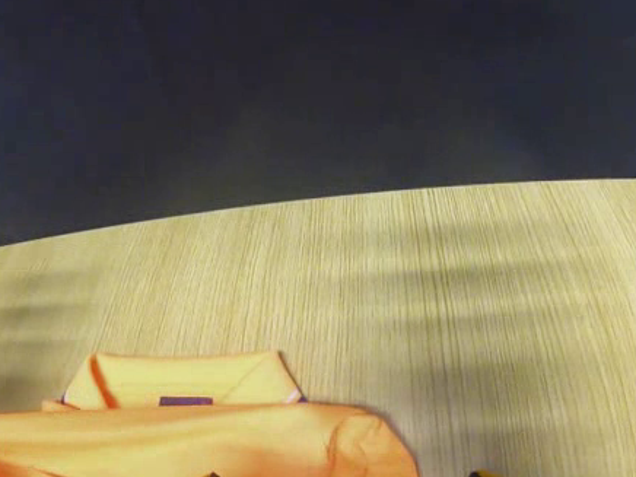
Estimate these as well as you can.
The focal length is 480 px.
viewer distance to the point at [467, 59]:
232 mm.
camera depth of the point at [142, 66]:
251 mm.
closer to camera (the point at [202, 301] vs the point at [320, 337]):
The point at [320, 337].
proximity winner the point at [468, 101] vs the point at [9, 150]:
The point at [468, 101].
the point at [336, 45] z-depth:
236 mm.
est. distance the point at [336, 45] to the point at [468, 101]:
86 mm.
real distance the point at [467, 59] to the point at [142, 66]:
185 mm.
